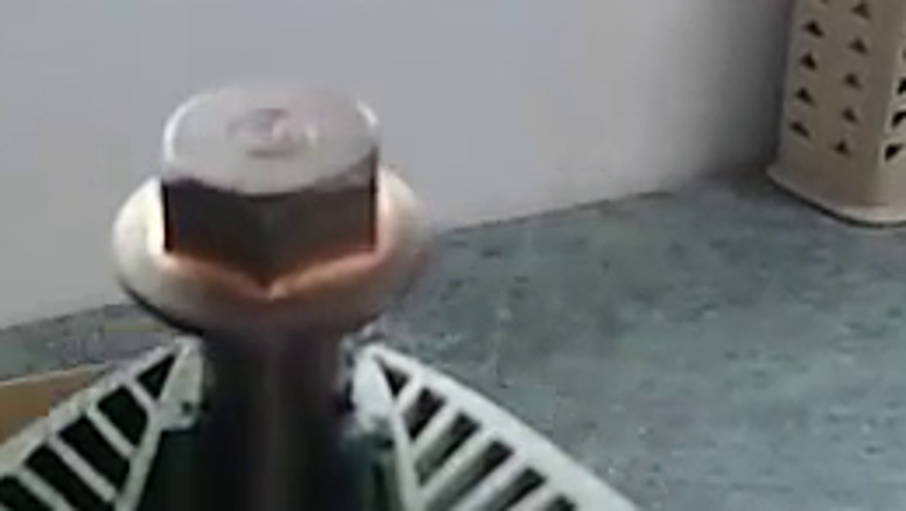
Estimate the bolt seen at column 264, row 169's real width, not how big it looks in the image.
About 0.6 inches
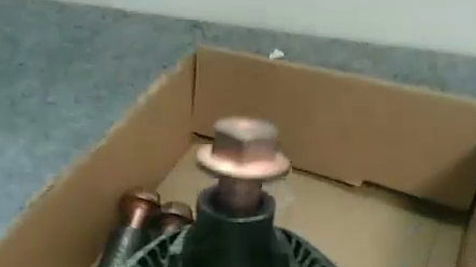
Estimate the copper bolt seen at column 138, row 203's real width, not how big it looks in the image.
About 0.6 inches
